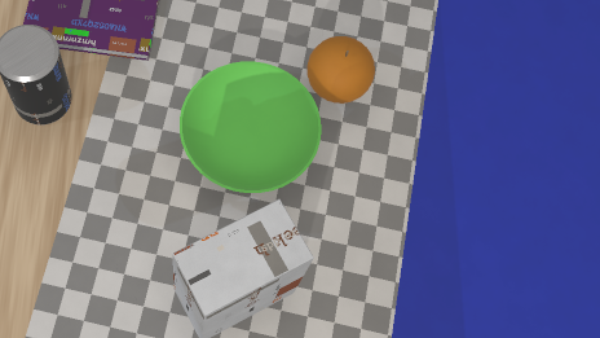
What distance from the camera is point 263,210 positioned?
799 millimetres

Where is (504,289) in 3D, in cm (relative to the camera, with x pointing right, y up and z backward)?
(40.0, -23.5, -179.0)

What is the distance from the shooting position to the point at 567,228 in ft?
6.068

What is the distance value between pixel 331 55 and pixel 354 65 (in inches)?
1.09

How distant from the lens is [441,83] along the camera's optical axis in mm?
1927

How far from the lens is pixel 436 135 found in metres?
1.884

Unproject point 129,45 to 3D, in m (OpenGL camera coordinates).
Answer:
(-0.196, 0.142, -0.994)

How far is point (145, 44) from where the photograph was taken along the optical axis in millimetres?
996

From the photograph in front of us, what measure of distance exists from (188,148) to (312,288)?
199 millimetres

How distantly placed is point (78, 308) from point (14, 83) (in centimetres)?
24.3

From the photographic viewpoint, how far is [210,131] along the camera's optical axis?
981 millimetres

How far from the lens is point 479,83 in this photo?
6.358 ft

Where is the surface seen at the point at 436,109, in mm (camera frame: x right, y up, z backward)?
(290, 128, -1904)

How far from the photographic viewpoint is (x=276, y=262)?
2.574 feet

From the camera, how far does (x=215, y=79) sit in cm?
97.8
